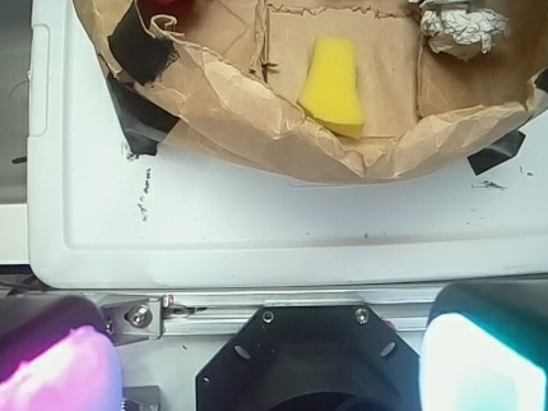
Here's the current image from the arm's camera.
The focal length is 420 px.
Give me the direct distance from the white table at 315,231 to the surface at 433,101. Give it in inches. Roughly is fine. I get 5 in.
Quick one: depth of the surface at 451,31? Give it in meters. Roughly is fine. Its depth is about 0.24 m.
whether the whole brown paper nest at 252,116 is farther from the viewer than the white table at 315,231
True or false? False
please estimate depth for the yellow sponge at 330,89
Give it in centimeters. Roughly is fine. 26 cm or so.
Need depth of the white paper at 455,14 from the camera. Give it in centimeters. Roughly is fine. 24 cm.
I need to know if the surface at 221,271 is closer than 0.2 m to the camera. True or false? False
